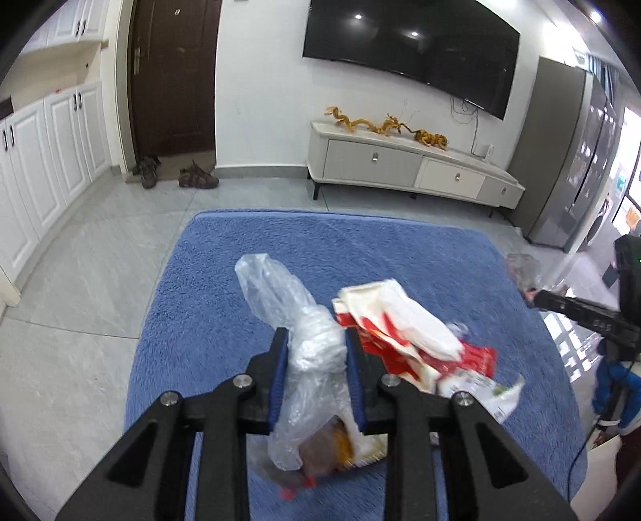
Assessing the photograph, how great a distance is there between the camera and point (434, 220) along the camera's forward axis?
1.41 meters

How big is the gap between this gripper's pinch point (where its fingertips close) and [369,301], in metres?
0.12

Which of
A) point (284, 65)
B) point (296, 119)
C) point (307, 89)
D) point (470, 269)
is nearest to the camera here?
point (470, 269)

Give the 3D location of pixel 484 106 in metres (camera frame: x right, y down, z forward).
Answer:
(1.220, -1.190, 1.180)

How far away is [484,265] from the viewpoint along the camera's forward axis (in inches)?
15.10

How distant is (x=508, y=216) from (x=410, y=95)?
1.40m

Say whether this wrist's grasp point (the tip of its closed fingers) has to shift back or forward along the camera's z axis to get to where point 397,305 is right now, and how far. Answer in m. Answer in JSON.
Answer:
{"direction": "forward", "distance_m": 0.105}

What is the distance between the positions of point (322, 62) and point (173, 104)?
134.0 cm

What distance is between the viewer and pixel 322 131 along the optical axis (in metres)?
1.12

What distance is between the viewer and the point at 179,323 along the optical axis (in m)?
0.23

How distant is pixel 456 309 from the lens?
30.0 centimetres

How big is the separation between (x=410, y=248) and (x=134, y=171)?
210.3cm

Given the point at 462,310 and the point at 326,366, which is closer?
the point at 326,366

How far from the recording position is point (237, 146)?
4.468 ft

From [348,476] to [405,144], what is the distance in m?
1.47

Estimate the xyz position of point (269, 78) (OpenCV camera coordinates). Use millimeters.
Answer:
(-271, -1091, 1071)

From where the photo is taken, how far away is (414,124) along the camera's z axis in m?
1.36

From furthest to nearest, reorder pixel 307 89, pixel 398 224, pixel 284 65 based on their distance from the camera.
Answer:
pixel 307 89 > pixel 284 65 > pixel 398 224

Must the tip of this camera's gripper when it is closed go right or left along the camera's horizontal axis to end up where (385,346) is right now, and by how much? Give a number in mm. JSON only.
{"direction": "right", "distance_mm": 63}

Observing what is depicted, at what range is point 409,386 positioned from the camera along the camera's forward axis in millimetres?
72

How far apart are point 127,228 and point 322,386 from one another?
4.770 feet

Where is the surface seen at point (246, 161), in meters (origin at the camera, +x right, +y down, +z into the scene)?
(-0.463, -0.706, 1.446)

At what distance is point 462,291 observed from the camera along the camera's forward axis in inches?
12.81

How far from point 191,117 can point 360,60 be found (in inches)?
56.64

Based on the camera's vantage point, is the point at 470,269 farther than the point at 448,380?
Yes

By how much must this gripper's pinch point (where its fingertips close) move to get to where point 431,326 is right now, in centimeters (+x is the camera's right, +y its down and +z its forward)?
(10.9, 1.9, 8.1)

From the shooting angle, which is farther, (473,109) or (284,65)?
(473,109)
